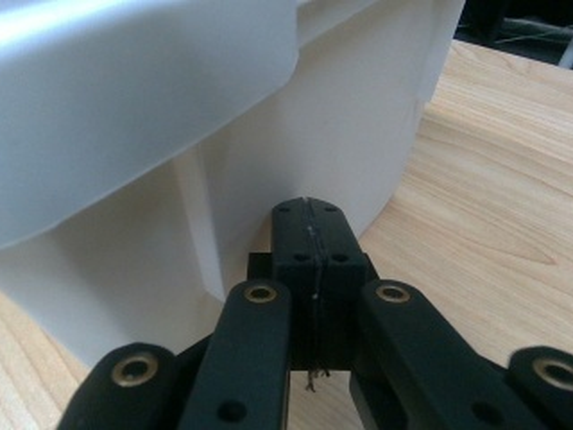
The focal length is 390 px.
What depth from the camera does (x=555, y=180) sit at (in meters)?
0.214

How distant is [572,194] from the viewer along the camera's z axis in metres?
0.207

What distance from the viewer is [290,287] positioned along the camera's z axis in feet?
0.258

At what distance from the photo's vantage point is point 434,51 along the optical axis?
15.9cm

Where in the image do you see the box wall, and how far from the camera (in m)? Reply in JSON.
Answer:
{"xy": [316, 135], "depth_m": 0.097}

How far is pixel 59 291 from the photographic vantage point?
67mm

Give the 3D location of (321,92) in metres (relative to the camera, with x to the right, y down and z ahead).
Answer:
(0.008, -0.028, 0.090)

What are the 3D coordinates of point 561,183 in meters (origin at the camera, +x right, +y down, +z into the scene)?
(0.144, -0.017, 0.212)

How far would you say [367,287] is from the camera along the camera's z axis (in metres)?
0.076

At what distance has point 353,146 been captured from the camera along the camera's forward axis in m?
0.127

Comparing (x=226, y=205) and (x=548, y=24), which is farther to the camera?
(x=548, y=24)

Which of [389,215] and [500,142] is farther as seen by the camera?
[500,142]

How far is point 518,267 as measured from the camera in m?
0.176

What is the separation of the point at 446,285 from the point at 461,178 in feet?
0.238

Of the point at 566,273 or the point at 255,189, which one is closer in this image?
the point at 255,189

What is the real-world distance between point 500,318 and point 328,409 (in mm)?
79

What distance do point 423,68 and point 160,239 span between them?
130 millimetres

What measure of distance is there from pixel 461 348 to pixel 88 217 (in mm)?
61
